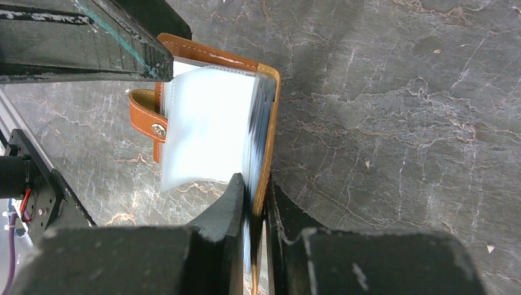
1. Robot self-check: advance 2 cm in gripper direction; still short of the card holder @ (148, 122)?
yes
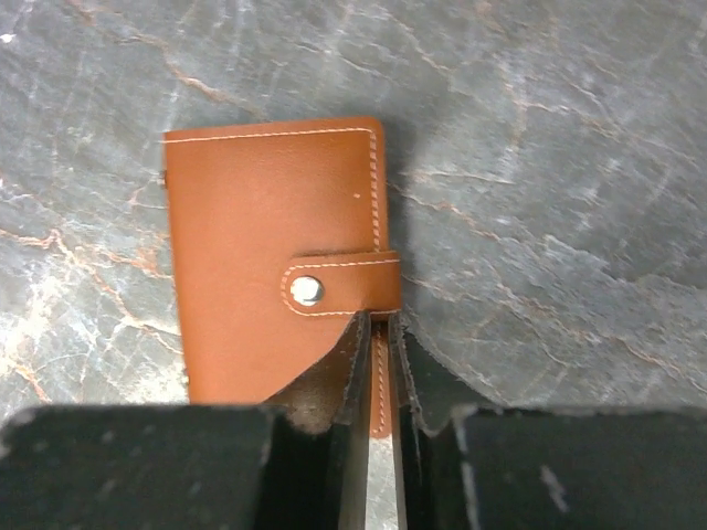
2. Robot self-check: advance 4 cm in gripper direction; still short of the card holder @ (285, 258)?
no
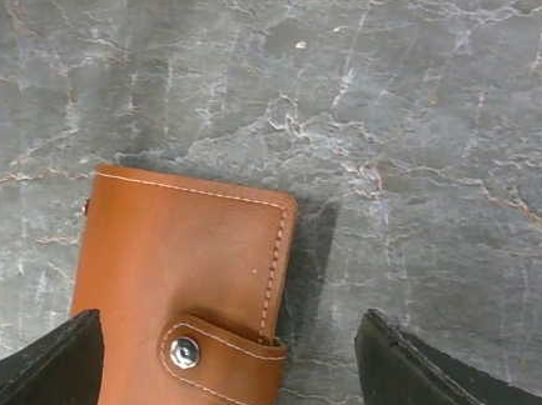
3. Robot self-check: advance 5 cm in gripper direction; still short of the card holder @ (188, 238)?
no
